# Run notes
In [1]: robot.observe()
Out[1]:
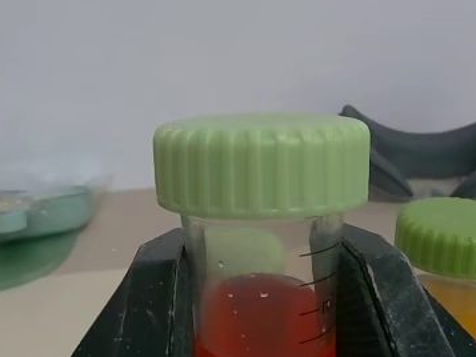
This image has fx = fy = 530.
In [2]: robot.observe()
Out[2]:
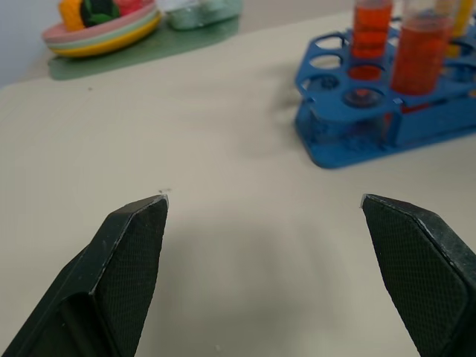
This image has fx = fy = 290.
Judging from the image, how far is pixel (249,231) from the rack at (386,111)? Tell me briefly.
Roughly 11.8 cm in a straight line.
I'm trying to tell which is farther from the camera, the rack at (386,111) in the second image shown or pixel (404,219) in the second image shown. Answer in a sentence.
The rack at (386,111) in the second image shown is further away.
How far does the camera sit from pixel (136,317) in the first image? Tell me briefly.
About 6.8 cm.
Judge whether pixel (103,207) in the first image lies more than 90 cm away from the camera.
no
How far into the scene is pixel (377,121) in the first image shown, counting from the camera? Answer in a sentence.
That's 59.0 cm.
